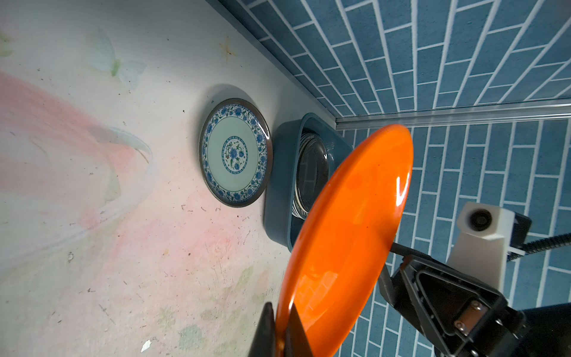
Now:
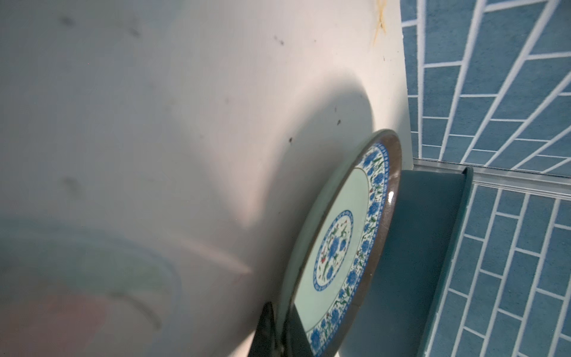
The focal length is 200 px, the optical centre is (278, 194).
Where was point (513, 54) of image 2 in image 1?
[321, 46]
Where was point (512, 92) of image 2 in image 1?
[341, 64]
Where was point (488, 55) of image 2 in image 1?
[312, 48]
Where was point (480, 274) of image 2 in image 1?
hidden
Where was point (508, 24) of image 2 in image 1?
[306, 34]
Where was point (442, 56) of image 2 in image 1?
[292, 51]
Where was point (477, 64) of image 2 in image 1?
[312, 53]
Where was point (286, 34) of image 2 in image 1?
[169, 78]
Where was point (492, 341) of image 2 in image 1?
[400, 233]
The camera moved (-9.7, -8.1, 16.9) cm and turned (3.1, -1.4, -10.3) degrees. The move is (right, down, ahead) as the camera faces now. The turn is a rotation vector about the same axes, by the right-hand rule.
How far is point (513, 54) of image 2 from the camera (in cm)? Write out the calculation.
Same point in image 1: (321, 46)
Lens distortion: small, but non-square pixels can throw off triangulation
Estimated depth ≈ 19.0 cm
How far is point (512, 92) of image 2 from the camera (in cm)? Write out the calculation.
Same point in image 1: (341, 64)
Lens distortion: small, but non-square pixels can throw off triangulation
Estimated depth ≈ 23.2 cm
